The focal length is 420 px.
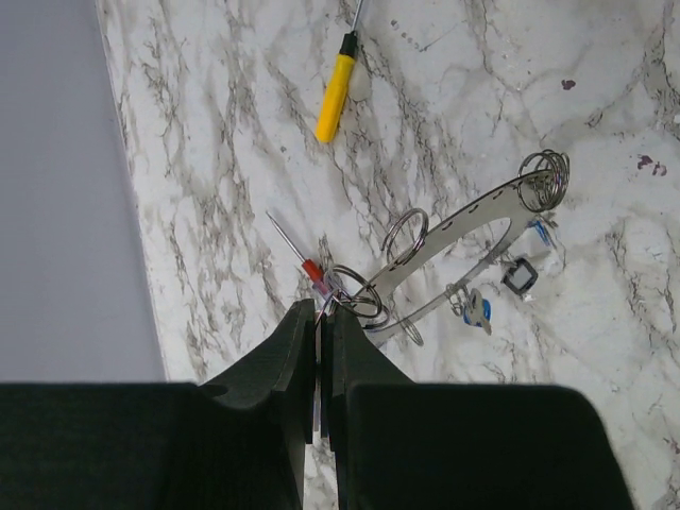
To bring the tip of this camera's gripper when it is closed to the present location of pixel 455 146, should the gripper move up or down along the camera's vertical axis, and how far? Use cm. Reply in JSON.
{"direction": "up", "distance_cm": 11.8}

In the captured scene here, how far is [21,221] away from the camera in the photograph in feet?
1.654

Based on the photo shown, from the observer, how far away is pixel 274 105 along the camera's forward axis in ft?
1.479

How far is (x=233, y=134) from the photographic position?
489 mm

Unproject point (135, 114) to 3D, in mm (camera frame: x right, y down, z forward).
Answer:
(-289, -203, 574)

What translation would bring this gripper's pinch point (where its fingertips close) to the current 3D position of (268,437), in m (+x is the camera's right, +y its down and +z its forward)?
(-0.003, 0.003, -0.098)

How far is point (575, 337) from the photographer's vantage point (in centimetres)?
34.3

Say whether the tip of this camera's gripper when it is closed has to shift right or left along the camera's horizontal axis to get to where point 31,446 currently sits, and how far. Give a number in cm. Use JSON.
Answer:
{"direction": "left", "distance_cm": 1.7}

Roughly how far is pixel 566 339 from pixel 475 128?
0.194 metres

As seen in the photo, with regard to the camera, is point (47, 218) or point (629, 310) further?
point (47, 218)

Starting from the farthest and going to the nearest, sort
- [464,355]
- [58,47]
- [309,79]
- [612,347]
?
[58,47] → [309,79] → [464,355] → [612,347]

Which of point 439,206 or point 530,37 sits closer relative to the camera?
point 530,37

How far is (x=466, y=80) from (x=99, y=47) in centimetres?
53.1

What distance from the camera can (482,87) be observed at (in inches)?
13.47

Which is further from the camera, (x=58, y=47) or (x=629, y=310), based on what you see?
(x=58, y=47)

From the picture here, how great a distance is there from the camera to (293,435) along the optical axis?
0.074 m

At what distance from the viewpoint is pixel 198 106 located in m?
0.509

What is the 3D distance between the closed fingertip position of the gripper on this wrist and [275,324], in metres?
0.376

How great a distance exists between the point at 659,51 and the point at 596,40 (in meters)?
0.040

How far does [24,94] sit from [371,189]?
0.455m

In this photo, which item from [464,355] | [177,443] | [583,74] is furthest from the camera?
[464,355]

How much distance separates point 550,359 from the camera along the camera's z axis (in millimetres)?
356

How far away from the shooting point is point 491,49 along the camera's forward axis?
33.3 centimetres

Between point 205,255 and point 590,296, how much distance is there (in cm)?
44.3

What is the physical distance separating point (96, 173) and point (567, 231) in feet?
1.945

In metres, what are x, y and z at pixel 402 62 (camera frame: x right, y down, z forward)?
(0.053, -0.178, 0.372)

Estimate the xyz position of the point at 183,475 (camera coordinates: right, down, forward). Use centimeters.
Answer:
(-1.3, 1.8, 3.4)
